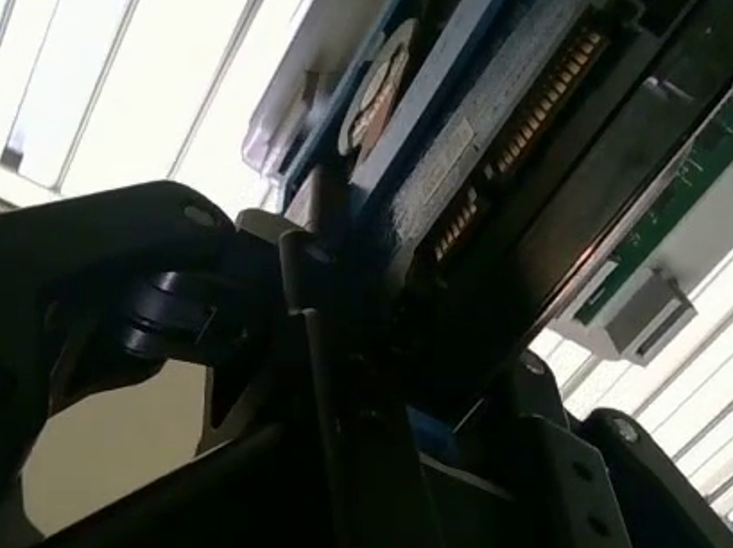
Going by depth from the camera, is the disk near column 506, row 115 the nearer one relative to the surface at column 699, row 432?
=> yes
Please report the distance between the lens and the surface at column 174, row 104. Answer in a sentence.
=> It's roughly 28.4 cm from the lens.
please estimate depth for the surface at column 230, row 79
Tell me briefly.
=> Around 27.9 cm.
Depth reading at the surface at column 434, row 251? Answer in a sentence.
=> That's 11.7 cm.
the depth at the surface at column 613, row 187? Tell me briefly.
=> Somewhere near 10.2 cm.
The surface at column 230, row 79 is how far from the disk near column 506, row 115? Answer in a sentence.
=> That's roughly 19.2 cm.
